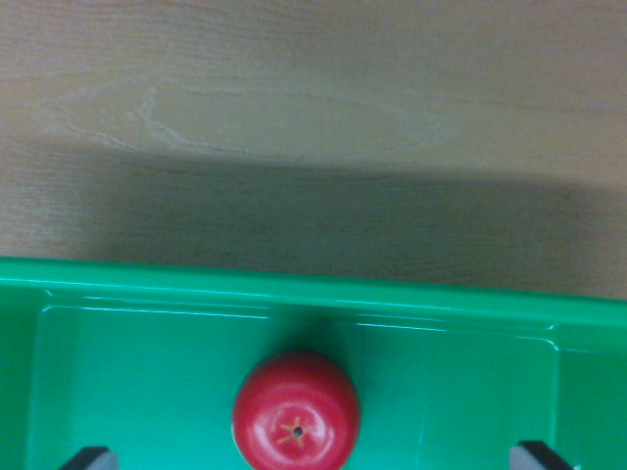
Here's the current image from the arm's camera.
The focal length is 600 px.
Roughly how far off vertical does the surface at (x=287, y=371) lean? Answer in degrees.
32 degrees
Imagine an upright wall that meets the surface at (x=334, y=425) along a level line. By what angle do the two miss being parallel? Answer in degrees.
73 degrees
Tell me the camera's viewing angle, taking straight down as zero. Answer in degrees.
1 degree
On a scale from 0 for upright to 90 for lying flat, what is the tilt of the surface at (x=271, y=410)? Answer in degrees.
73 degrees
